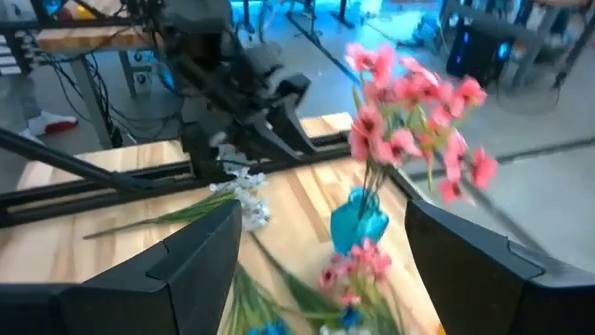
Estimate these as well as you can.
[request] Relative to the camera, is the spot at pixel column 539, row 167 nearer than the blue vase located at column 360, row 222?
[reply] No.
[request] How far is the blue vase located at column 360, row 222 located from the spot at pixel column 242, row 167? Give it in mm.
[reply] Roughly 294mm.
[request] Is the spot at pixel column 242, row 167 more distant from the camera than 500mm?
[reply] Yes.
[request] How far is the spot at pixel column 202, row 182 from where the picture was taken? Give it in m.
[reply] Roughly 0.658m.
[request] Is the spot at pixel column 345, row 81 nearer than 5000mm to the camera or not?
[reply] Yes.
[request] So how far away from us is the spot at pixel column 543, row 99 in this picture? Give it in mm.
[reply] Roughly 2871mm.
